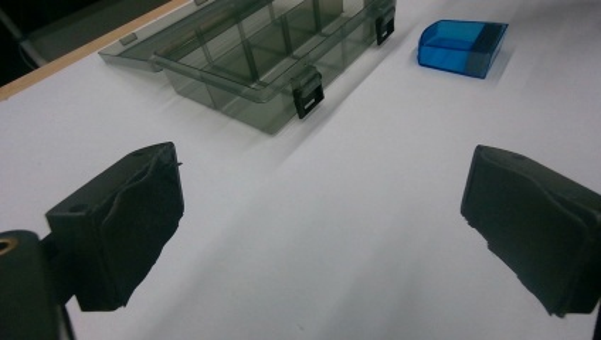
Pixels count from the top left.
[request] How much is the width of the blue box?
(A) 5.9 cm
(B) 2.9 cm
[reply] (A) 5.9 cm
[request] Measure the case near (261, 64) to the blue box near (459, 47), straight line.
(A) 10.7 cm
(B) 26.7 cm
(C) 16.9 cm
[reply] (C) 16.9 cm
